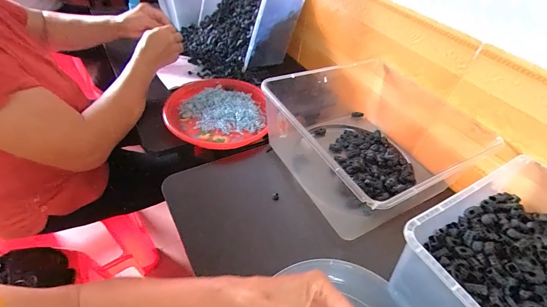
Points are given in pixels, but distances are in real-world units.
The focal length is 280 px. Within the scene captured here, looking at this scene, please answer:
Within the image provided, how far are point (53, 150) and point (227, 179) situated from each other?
32.8cm

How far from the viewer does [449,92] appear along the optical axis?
1.698ft

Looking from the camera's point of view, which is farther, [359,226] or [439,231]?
[359,226]

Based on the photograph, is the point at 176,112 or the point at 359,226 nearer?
the point at 359,226

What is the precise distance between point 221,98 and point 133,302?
1.559 feet

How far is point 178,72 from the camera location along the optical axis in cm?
78.0

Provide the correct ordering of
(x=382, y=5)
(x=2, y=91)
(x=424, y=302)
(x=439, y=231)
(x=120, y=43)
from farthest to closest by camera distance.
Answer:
1. (x=120, y=43)
2. (x=382, y=5)
3. (x=2, y=91)
4. (x=439, y=231)
5. (x=424, y=302)

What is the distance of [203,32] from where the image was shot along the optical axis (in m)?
0.872

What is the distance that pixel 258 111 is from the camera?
0.668m

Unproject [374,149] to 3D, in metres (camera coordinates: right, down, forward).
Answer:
(0.215, -0.008, 0.608)

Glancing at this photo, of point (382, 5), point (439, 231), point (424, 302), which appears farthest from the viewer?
point (382, 5)

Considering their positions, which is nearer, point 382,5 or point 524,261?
point 524,261

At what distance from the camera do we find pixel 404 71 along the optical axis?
1.919 feet

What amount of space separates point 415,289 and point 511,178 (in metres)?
0.267

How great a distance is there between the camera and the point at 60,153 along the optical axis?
1.757ft

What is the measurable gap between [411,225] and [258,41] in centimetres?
59.1

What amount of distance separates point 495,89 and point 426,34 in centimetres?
16.0

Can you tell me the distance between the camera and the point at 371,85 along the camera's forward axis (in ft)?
2.155

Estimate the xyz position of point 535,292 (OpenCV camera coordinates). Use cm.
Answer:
(29.4, 15.6, 31.9)

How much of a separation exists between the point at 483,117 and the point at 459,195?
0.200 meters

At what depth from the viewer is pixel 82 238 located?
3.940ft

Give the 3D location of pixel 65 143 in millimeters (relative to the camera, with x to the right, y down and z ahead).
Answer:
(-392, -19, 537)

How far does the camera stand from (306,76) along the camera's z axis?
0.543 metres
